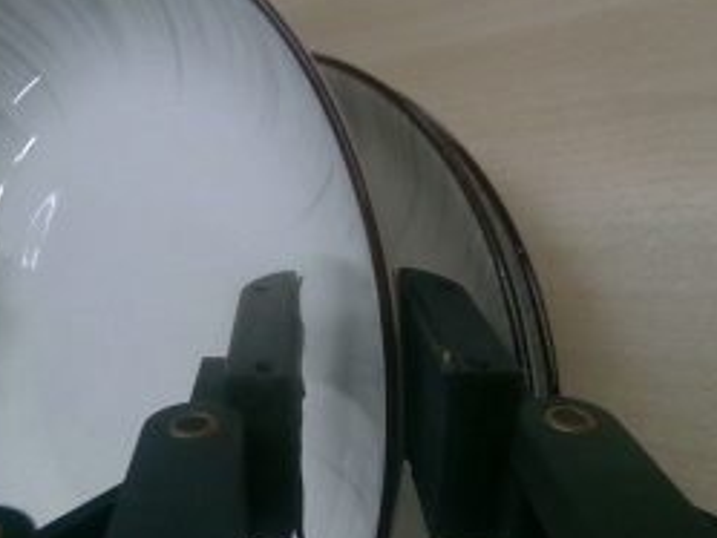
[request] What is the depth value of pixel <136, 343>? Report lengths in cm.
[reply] 16.8 cm.
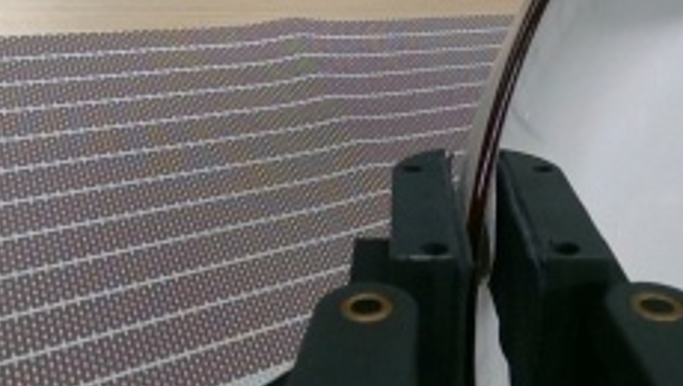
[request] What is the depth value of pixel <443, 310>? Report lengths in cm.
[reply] 7.8 cm.
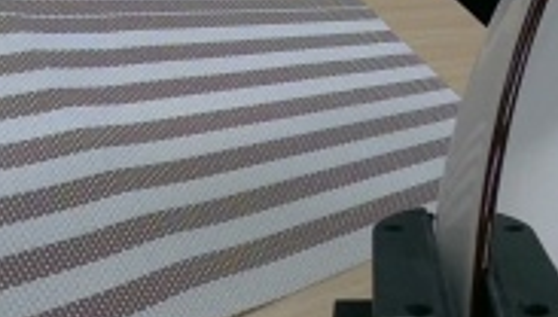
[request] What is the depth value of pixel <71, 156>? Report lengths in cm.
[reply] 25.4 cm.
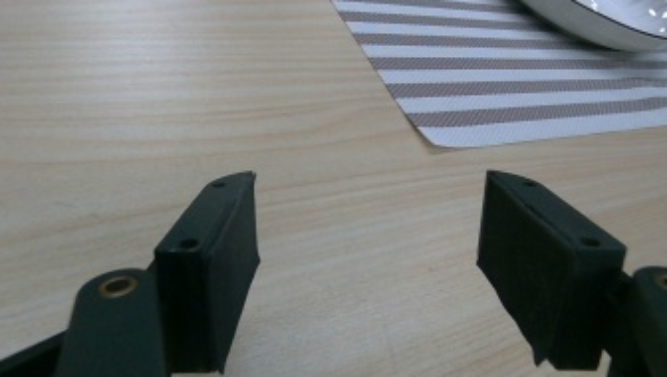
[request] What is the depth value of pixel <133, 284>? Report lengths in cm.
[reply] 6.6 cm.
